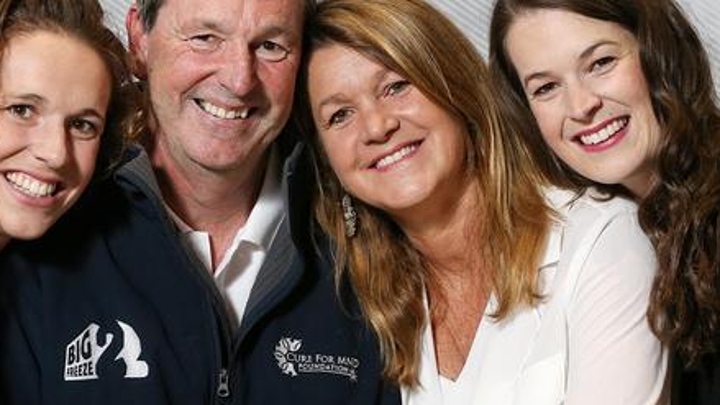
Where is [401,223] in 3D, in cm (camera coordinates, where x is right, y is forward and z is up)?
(7, 261, -4)

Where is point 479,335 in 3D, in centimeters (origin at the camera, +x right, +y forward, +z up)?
(20, 245, -23)

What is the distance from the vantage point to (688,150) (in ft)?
7.39

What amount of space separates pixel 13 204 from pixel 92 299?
26 centimetres

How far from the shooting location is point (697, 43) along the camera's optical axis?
2348mm

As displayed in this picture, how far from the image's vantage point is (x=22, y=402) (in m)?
2.39

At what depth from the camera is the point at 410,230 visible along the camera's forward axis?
2600mm

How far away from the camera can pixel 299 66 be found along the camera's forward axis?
2583 millimetres

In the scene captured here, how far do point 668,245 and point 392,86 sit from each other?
56 centimetres

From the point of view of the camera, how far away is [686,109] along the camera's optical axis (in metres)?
2.27

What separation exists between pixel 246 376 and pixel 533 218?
56cm

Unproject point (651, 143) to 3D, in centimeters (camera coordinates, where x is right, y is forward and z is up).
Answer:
(46, 229, 9)

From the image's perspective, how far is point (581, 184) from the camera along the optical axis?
2.51 m

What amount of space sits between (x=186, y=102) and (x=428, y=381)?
2.12 feet

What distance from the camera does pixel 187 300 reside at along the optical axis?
248 centimetres

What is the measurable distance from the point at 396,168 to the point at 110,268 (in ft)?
1.71

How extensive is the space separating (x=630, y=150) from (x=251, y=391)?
2.49 feet

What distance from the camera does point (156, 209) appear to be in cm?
248
